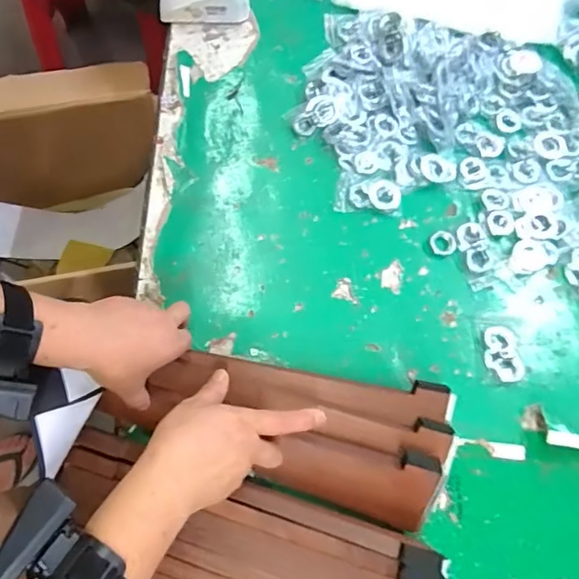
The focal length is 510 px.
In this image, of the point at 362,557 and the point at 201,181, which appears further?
the point at 201,181

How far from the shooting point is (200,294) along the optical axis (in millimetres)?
569

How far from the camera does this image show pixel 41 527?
321 millimetres

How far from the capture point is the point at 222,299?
1.877 ft

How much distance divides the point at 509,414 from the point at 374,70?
427mm

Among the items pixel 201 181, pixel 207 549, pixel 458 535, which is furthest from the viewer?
pixel 201 181

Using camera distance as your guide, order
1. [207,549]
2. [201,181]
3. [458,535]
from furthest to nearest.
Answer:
[201,181] > [458,535] > [207,549]

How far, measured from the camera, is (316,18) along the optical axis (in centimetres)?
69.7

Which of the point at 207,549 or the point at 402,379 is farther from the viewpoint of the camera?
the point at 402,379

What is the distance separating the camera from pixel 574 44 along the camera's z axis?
72.5cm

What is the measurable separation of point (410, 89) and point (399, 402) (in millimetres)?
383

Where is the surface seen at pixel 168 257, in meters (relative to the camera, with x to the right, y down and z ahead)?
(-0.145, -0.038, 0.575)

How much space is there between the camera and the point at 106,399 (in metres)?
0.490

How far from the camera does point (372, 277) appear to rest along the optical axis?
61.1cm

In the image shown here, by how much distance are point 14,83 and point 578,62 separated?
81.1 centimetres

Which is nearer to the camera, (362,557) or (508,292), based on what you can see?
(362,557)

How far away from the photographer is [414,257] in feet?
2.051

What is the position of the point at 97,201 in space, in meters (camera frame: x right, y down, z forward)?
(-0.400, -0.183, 0.989)

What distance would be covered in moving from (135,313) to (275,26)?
1.516 feet

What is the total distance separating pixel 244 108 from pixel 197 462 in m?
0.442

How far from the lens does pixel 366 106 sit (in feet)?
2.148

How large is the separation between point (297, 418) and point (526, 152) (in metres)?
0.446

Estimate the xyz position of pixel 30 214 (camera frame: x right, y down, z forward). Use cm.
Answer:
(-48.5, -14.0, 87.3)
